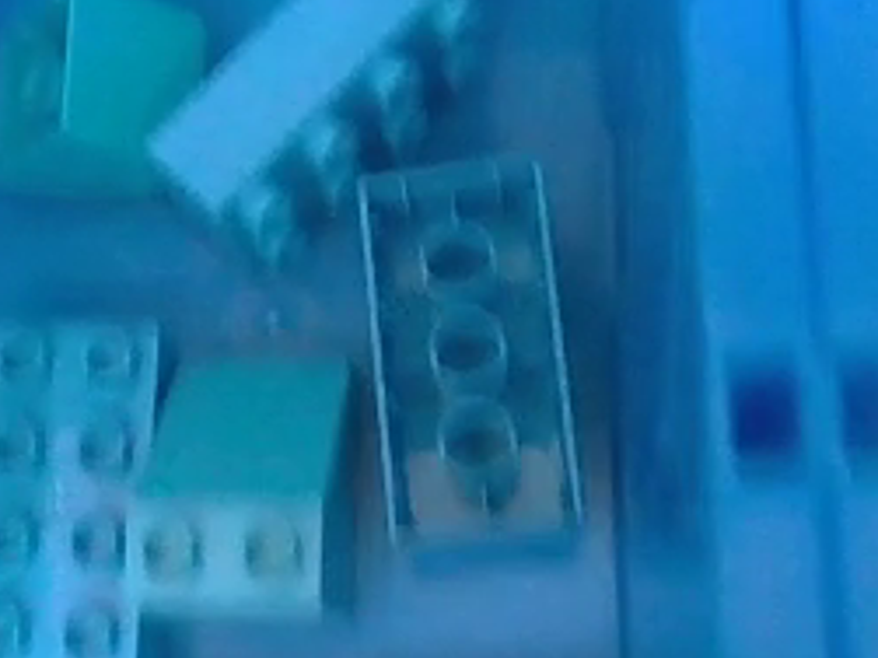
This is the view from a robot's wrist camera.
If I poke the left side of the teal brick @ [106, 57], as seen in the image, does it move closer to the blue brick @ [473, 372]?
Yes.
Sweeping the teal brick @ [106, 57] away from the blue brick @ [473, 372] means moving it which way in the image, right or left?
Left.
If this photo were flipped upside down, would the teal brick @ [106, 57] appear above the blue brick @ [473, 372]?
No.
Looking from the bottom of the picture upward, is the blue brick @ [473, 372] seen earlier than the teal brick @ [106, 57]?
Yes.
